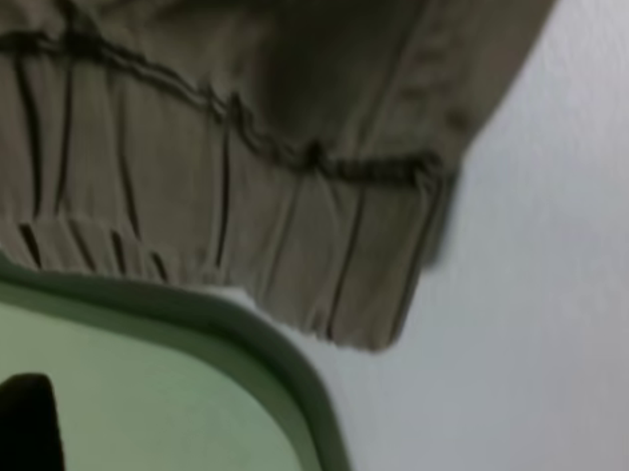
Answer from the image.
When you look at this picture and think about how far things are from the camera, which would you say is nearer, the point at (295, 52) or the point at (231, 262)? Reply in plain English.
The nearer to the camera, of the point at (295, 52) and the point at (231, 262), is the point at (295, 52).
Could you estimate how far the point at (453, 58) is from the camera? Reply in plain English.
From the lens, the point at (453, 58) is about 12.7 centimeters away.
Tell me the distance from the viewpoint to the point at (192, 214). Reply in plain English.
The depth of the point at (192, 214) is 16.4 centimeters.
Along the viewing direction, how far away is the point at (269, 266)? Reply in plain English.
From the lens, the point at (269, 266) is about 15.8 centimeters away.
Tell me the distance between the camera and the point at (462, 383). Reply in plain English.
The point at (462, 383) lies at roughly 19.3 centimeters from the camera.
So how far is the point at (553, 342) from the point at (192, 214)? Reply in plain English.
Taking depth into account, the point at (553, 342) and the point at (192, 214) are 7.9 centimeters apart.
